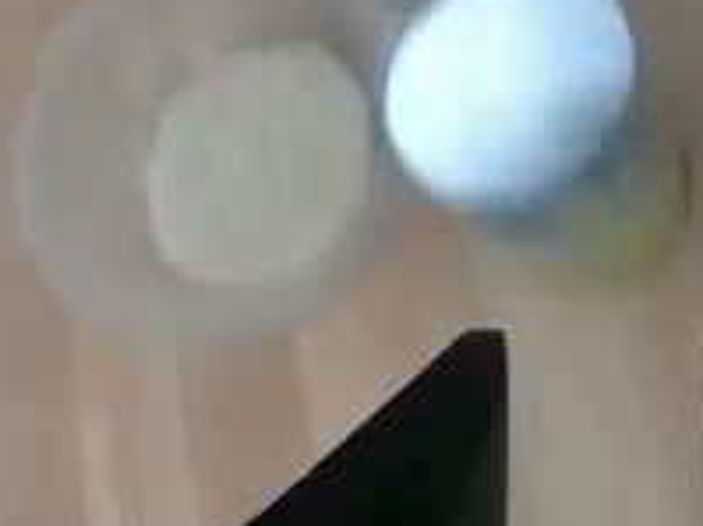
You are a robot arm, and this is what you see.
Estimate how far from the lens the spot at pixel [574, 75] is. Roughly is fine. Looks like 26 centimetres.
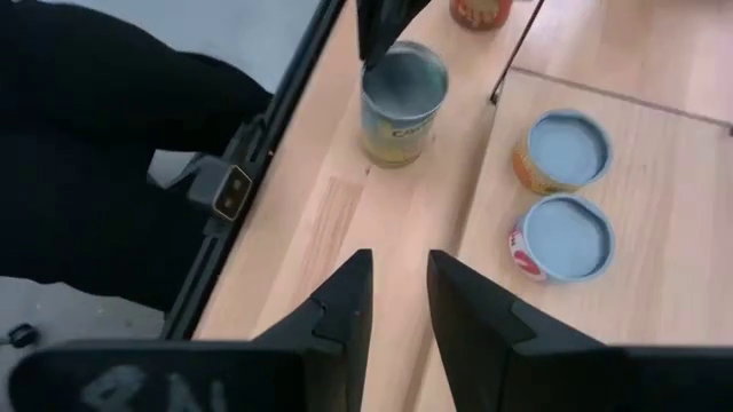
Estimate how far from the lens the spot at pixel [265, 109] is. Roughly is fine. Looks like 39 centimetres.
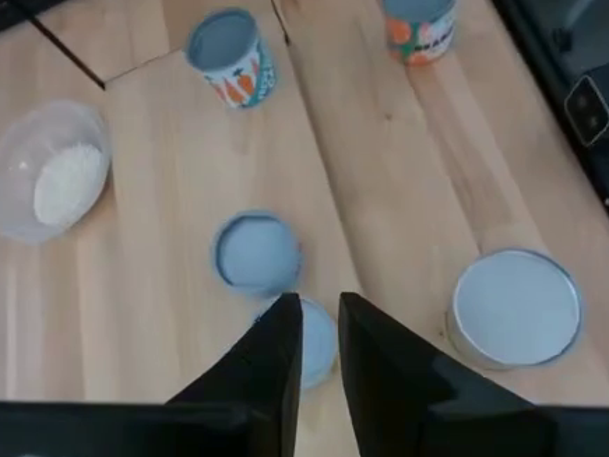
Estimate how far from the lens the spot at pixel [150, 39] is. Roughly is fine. Looks like 54 centimetres.
